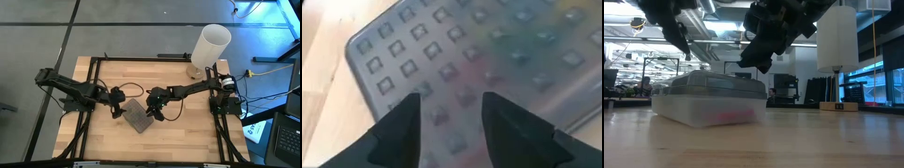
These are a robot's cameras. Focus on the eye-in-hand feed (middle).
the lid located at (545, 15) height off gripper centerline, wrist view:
up: 2.4 centimetres
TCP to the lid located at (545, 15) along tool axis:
5.1 centimetres
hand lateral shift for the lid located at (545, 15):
right: 4.9 centimetres
